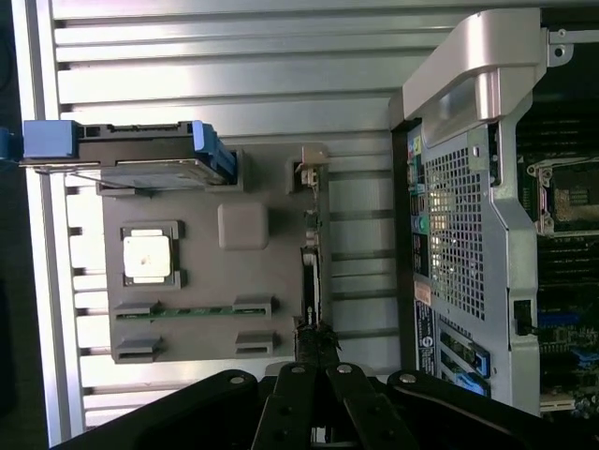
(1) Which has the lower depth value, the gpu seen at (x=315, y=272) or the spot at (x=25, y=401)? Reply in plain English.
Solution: Between the spot at (x=25, y=401) and the gpu seen at (x=315, y=272), the nearer to the camera turns out to be the gpu seen at (x=315, y=272).
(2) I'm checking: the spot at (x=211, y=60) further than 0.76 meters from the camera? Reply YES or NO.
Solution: NO
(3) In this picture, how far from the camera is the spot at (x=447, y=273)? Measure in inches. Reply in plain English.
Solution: In camera coordinates, the spot at (x=447, y=273) has a depth of 10.9 inches.
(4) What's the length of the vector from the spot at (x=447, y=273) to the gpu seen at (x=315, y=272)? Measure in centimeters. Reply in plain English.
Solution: The 3D distance between the spot at (x=447, y=273) and the gpu seen at (x=315, y=272) comes to 10.0 centimeters.
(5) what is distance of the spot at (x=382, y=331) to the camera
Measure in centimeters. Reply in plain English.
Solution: Seen from the camera, the spot at (x=382, y=331) lies at a depth of 37.0 centimeters.
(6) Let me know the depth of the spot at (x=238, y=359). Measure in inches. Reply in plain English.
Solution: Along the camera's viewing axis, the spot at (x=238, y=359) is 14.4 inches out.
